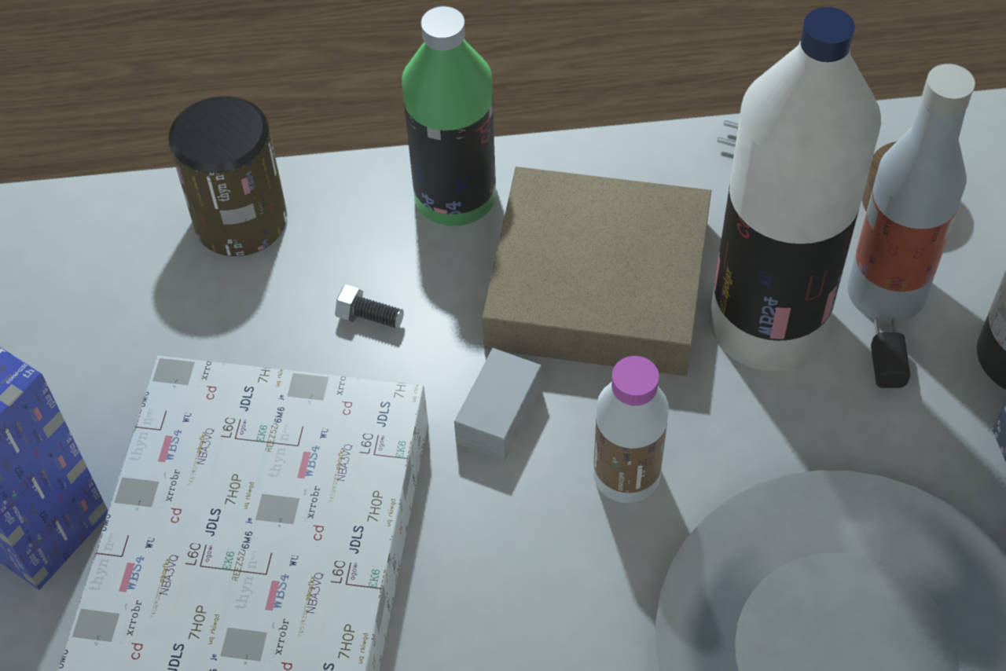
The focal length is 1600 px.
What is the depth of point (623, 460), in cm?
107.3
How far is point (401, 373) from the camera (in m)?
1.187
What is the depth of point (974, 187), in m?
1.274
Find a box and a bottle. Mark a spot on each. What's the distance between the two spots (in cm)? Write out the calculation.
Box: pixel (597, 269), depth ~ 118.4 cm
Bottle: pixel (449, 123), depth ~ 116.3 cm
Difference in the image plane ~ 15.1 cm
Depth difference = 118.4 - 116.3 = 2.1 cm
Straight-line distance = sqrt(difference in the image plane**2 + depth difference**2) = sqrt(15.1**2 + 2.1**2) = 15.2 cm
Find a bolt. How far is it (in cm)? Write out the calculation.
Pixel: (365, 308)
Opposite edges: (336, 299), (402, 319)
Apparent size = sqrt((402 - 336)**2 + (319 - 299)**2) = 69 px
Physical size ~ 5.2 cm
Depth = focal length * physical size / apparent size = 1600 * 5.2 / 69 = 120.6 cm
